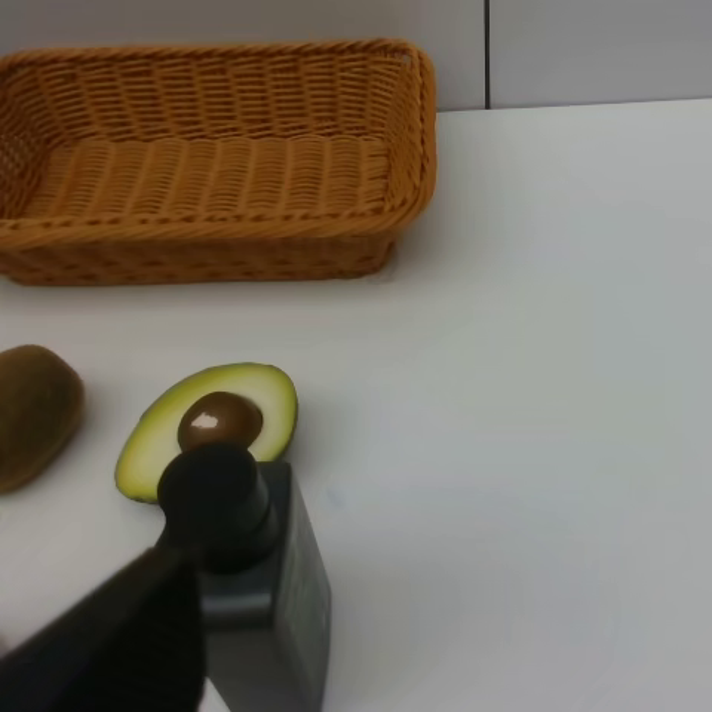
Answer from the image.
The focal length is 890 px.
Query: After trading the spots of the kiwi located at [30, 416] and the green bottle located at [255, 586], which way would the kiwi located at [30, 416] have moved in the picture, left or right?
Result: Right.
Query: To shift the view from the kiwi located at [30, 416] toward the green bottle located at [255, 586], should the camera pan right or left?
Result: Right.
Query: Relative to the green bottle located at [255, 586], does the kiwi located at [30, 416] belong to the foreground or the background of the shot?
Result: The background.
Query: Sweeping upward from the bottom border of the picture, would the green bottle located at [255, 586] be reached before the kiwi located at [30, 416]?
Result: Yes.
